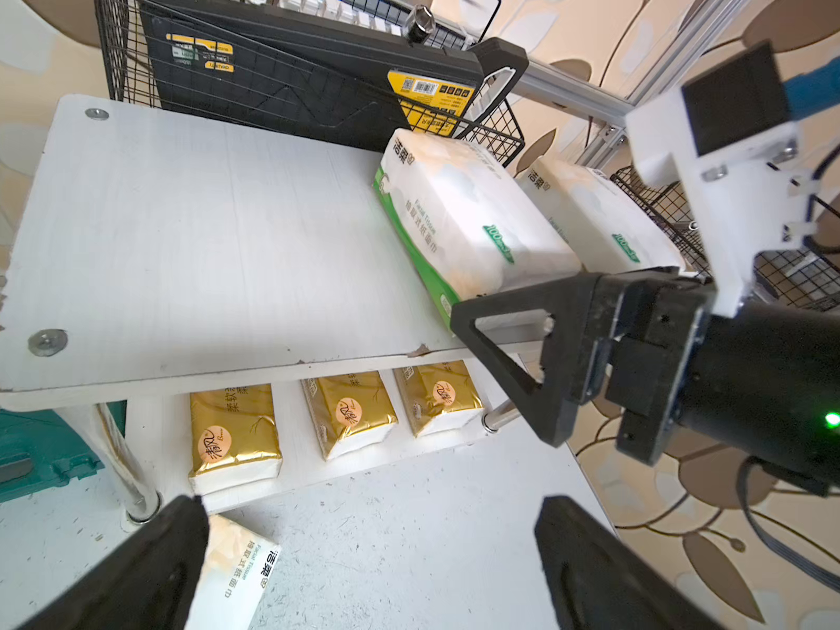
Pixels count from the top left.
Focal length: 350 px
- the chrome leg located at (89,419) distance from lens: 170 mm.
- the chrome leg located at (89,419) lateral position vs fingertips: Left 138 mm.
